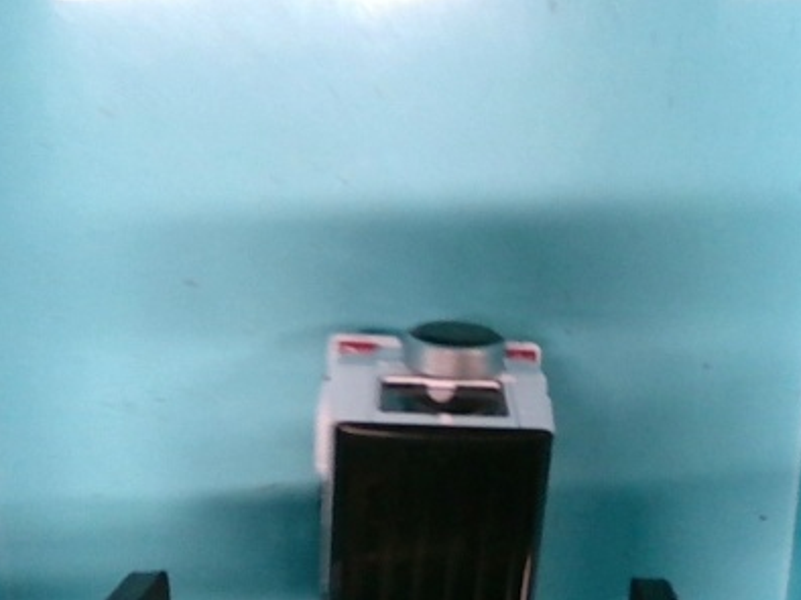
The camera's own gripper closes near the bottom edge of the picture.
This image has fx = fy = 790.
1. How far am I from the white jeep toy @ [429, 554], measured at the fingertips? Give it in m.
about 0.015 m
